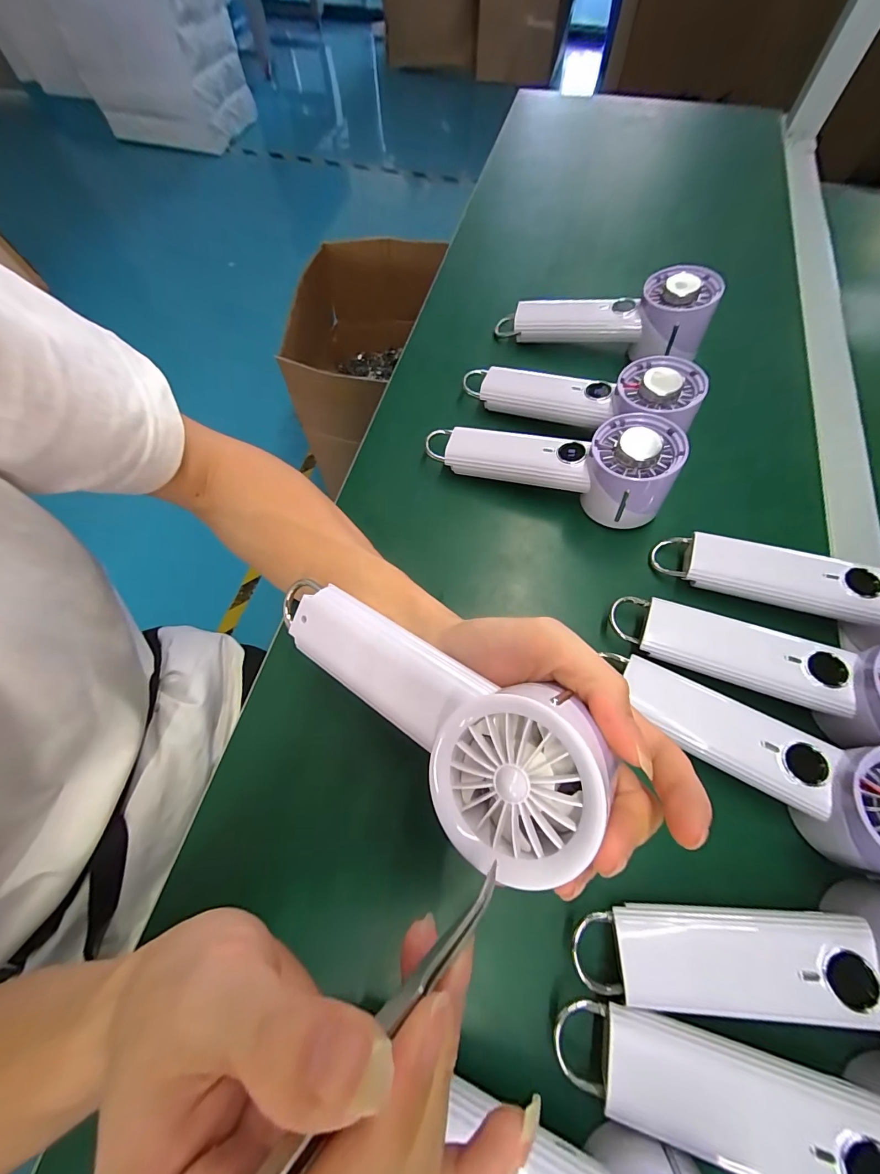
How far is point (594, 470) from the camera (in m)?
0.30
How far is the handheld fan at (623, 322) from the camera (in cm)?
39.4
